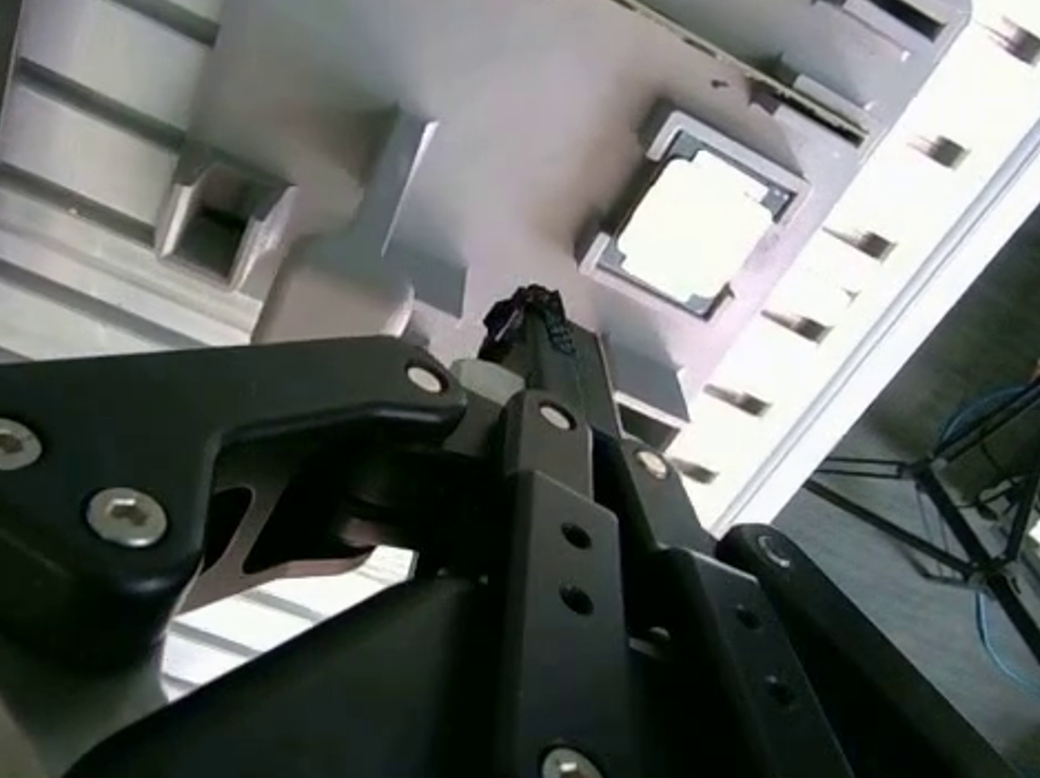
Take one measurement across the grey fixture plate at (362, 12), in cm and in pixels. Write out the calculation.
True size ~ 21.9 cm
Opposite edges: (208, 64), (865, 153)
Size in pixels = sqrt((865 - 208)**2 + (153 - 64)**2) = 663 px
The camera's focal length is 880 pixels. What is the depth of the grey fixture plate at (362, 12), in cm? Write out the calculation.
Distance = focal length * true size / size in pixels = 880 * 21.9 / 663 = 29.1 cm
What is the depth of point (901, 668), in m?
0.10
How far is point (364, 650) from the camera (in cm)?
7.7
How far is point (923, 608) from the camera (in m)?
1.55
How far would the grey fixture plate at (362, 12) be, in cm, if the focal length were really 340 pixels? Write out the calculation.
Distance = focal length * true size / size in pixels = 340 * 21.9 / 663 = 11.2 cm
